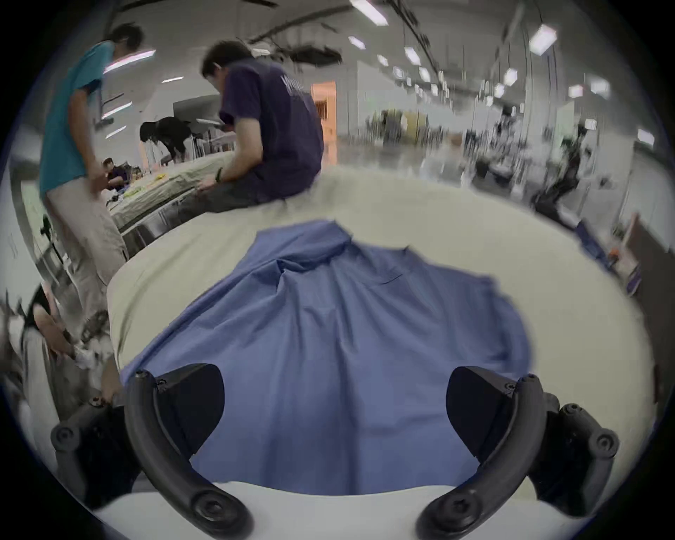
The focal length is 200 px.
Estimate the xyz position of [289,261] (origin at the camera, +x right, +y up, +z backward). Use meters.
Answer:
(-0.074, 0.015, -0.299)

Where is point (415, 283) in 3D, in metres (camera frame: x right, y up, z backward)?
(0.119, -0.019, -0.290)

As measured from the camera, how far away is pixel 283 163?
0.52m

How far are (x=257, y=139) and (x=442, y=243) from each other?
0.52 metres

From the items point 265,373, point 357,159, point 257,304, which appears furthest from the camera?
point 357,159

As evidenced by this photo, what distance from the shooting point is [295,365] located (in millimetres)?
196

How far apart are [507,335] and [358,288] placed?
0.23 meters

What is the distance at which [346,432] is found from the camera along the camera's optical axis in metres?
0.14

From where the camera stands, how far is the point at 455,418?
64mm

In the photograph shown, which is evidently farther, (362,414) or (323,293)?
(323,293)

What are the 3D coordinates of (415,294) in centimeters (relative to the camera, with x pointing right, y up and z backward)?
(11.2, -3.4, -27.3)

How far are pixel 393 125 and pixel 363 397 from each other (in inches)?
275.08

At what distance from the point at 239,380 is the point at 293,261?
0.614 feet

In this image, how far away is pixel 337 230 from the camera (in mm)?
369

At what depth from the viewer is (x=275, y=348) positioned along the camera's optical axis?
209 mm

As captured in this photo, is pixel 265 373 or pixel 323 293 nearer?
pixel 265 373

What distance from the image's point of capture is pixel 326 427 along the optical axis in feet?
0.48

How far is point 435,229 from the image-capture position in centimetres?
41.5

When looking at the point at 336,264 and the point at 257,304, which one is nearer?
the point at 257,304

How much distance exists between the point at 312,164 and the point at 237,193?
0.860 ft

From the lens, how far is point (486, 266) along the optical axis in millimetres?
322

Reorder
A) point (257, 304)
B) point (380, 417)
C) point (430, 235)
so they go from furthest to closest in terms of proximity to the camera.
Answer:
point (430, 235) → point (257, 304) → point (380, 417)
